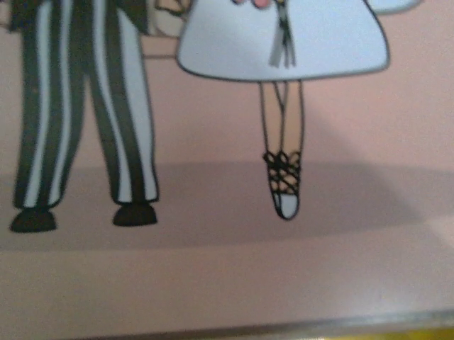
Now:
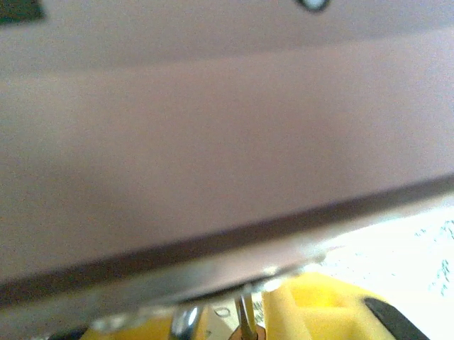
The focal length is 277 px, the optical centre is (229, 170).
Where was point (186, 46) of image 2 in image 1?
out of view
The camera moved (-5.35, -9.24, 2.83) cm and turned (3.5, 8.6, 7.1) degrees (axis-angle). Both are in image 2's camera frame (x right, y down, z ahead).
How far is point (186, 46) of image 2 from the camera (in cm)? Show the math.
Match in image 1: out of view, so can't triangulate
Depth ≈ 4.0 cm
